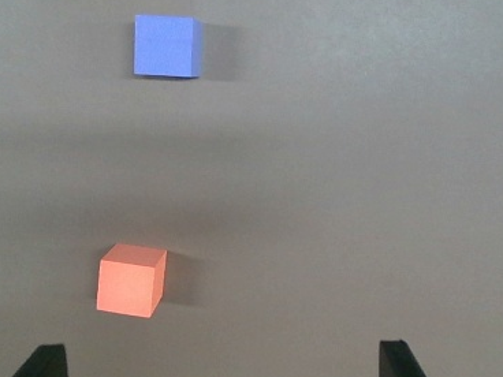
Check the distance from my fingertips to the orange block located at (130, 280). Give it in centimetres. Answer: 44
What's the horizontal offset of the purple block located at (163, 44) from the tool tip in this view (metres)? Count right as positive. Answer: -0.08
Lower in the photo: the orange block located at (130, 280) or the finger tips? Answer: the finger tips
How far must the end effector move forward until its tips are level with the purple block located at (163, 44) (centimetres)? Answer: 39
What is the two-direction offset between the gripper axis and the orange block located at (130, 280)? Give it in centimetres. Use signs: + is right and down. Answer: (-13, 12)
